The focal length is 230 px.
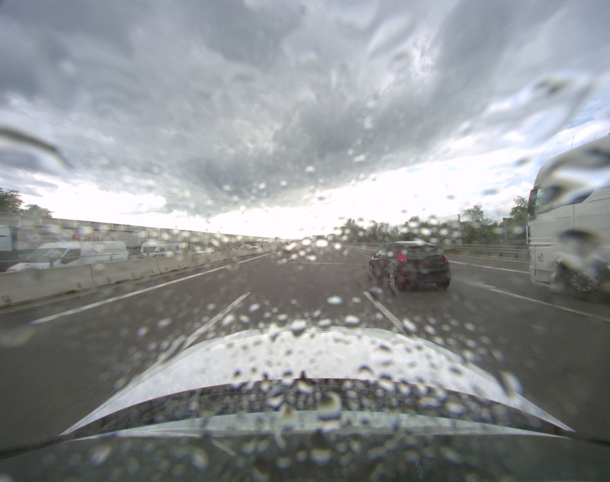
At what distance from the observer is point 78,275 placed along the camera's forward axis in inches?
284

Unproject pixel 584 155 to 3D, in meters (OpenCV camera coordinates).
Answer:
(6.36, -1.92, 5.27)

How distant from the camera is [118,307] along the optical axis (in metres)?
5.68

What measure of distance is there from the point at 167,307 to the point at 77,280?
13.7ft

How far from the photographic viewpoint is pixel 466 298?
5744 mm

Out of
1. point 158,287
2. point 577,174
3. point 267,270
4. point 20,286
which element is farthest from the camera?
point 267,270

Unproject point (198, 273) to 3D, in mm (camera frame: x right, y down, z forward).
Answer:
(-5761, 1749, 11883)

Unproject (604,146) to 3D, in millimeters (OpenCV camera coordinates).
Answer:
(6350, -1986, 4914)

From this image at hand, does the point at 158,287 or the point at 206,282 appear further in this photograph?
the point at 206,282

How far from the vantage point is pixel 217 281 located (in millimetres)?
9242

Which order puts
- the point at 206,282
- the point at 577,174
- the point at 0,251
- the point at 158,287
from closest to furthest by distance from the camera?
the point at 577,174 → the point at 158,287 → the point at 206,282 → the point at 0,251

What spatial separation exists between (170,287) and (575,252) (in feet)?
39.0

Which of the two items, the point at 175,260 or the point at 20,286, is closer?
the point at 20,286

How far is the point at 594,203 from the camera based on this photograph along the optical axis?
16.3ft

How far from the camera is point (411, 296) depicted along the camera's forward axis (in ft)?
18.2

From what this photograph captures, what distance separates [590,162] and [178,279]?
13.3 metres

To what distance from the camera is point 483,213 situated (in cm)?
5381

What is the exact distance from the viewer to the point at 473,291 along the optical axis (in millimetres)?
6442

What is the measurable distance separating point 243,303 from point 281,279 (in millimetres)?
3704

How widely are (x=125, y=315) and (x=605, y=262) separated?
408 inches

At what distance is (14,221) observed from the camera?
26.0 metres

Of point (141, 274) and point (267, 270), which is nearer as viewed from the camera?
point (141, 274)

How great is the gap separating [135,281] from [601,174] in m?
14.3
